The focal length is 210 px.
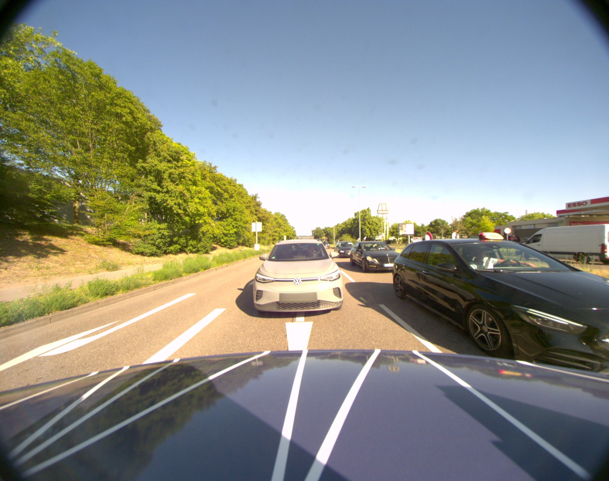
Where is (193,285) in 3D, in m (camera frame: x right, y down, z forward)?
(-4.68, 1.78, 8.92)

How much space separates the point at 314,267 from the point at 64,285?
9.42 m

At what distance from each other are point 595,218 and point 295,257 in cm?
5532

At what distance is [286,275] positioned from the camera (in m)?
4.39

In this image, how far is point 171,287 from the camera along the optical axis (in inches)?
336

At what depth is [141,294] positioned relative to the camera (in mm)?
7041

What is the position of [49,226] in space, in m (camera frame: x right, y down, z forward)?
(-13.00, -0.84, 10.87)

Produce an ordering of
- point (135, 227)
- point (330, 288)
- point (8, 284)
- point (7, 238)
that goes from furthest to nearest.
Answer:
point (135, 227) → point (7, 238) → point (8, 284) → point (330, 288)

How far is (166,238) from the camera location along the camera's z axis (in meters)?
14.7

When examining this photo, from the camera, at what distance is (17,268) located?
8.34m

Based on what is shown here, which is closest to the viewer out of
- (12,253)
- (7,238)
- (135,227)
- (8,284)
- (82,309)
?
(82,309)

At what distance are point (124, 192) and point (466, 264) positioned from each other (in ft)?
71.0

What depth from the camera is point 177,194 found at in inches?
569

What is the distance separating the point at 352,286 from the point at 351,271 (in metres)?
3.77

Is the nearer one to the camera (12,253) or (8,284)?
(8,284)

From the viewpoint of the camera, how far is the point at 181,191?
1429 cm

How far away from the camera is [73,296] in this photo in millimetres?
6291

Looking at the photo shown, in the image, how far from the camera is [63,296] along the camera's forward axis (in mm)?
5365

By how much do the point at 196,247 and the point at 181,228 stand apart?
415 cm

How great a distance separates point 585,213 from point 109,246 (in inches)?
2406

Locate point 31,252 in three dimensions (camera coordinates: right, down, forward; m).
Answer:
(-12.38, 0.45, 9.67)

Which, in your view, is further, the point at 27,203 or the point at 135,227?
the point at 135,227

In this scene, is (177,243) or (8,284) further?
(177,243)
